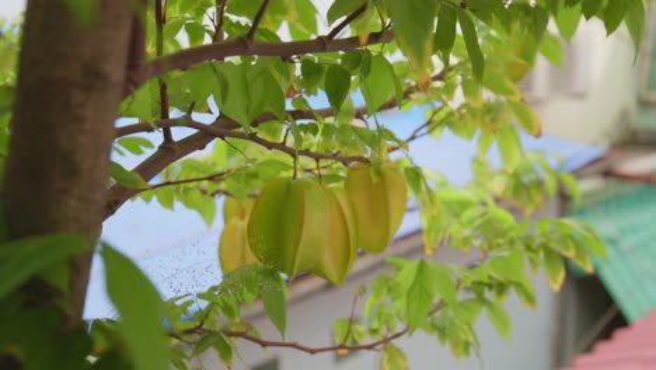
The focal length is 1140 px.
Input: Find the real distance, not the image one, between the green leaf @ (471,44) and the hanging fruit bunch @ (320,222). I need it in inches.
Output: 11.3
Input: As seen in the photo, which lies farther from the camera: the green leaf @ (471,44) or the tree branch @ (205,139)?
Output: tree branch
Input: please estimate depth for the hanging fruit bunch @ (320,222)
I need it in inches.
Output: 47.5
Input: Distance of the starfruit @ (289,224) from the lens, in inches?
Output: 47.4
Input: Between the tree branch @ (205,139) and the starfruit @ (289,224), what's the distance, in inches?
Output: 5.0
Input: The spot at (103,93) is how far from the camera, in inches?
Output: 32.0
